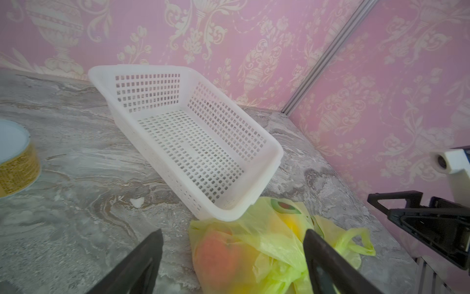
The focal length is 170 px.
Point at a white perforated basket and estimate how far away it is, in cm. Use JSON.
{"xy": [213, 153], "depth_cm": 43.9}
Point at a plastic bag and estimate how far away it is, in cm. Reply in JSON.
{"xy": [248, 257], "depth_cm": 19.9}
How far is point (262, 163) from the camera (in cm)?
39.6
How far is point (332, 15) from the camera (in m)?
0.628
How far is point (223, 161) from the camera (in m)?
0.432
